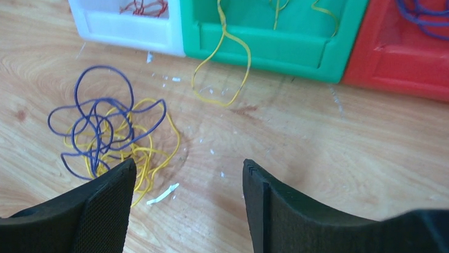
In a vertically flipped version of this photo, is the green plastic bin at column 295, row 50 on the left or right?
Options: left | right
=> right
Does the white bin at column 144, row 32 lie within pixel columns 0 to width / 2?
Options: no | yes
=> yes
